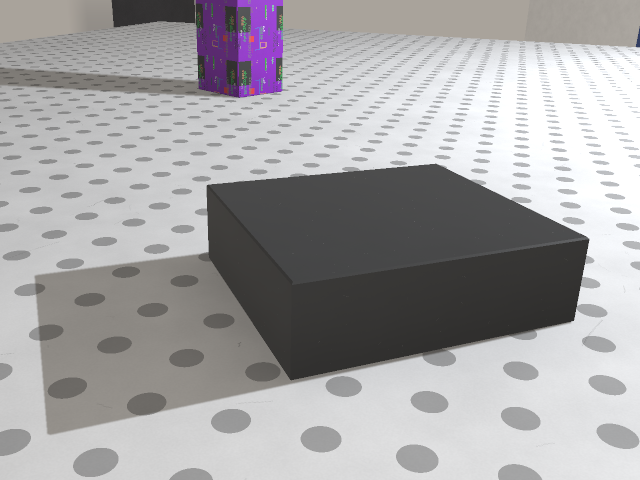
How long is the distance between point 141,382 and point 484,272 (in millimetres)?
138

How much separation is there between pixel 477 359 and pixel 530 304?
1.46 inches

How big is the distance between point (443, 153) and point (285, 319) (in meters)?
0.359

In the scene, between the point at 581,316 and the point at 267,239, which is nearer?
the point at 267,239

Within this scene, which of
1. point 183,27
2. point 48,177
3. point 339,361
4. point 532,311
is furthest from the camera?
point 183,27

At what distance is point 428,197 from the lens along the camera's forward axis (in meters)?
0.331

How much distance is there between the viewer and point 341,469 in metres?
0.210

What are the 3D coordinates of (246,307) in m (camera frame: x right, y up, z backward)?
(-0.032, -0.029, -0.298)

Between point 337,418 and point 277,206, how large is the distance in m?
0.113

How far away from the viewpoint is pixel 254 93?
79.7cm

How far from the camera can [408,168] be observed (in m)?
0.378

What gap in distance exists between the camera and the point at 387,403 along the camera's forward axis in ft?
0.794

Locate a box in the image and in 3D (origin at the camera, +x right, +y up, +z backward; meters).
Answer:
[387, 264], at (0.025, -0.009, -0.255)

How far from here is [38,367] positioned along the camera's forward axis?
0.843ft

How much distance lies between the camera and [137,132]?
61.2 cm

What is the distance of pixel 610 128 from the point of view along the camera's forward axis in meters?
0.686

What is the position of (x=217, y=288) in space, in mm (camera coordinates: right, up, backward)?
(-49, -23, -324)

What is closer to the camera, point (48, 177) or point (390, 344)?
point (390, 344)
